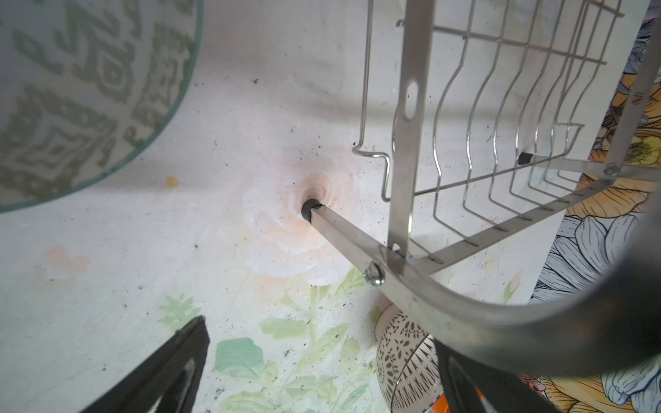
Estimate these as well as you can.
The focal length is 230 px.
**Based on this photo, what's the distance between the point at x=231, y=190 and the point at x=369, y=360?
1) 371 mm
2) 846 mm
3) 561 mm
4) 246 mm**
4) 246 mm

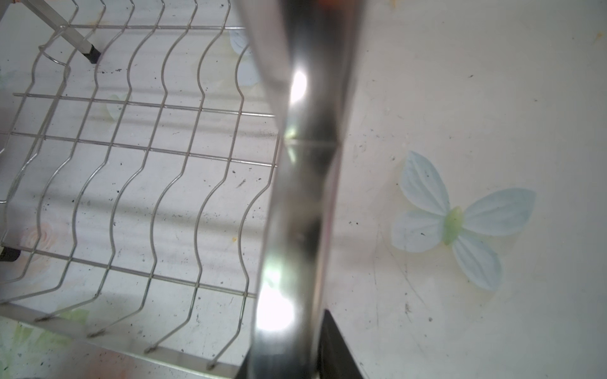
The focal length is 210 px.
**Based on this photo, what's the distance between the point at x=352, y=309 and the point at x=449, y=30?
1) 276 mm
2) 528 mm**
1) 276 mm

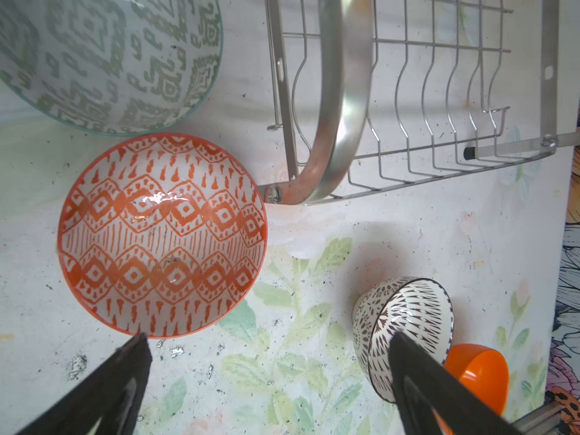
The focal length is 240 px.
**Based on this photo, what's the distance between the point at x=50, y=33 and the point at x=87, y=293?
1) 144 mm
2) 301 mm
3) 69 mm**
1) 144 mm

